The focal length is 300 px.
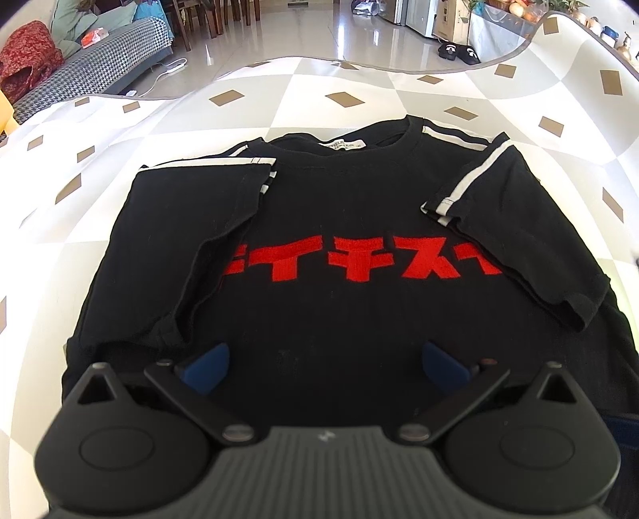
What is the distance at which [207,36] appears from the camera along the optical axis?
172.1 cm

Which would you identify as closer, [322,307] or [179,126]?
[322,307]

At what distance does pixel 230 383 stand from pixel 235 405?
0.012 metres

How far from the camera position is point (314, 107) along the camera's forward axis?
1.127 feet

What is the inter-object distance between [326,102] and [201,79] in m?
1.225

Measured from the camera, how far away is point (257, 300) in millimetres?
162

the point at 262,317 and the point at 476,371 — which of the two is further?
the point at 262,317

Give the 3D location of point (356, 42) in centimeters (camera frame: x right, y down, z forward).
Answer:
(21.0, -157.3, 156.0)

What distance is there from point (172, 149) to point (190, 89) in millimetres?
1135

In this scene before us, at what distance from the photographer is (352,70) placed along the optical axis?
465 millimetres

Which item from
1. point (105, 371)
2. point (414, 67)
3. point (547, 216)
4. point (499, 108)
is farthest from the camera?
point (414, 67)

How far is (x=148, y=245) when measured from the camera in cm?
18.5

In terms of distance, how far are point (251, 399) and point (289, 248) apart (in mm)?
92

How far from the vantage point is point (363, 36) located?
1.690 meters

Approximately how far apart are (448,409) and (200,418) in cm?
6.4

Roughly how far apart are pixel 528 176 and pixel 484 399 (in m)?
0.233

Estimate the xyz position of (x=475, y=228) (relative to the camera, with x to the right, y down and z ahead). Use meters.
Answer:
(0.107, -0.032, 0.192)

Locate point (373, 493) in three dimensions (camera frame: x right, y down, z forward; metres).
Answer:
(0.008, 0.039, 0.042)

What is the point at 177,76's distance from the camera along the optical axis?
117.7 cm

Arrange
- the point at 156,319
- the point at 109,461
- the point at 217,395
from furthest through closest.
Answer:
1. the point at 156,319
2. the point at 217,395
3. the point at 109,461

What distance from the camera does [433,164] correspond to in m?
0.225

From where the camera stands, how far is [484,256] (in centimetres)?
18.3

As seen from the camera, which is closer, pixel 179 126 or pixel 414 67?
pixel 179 126
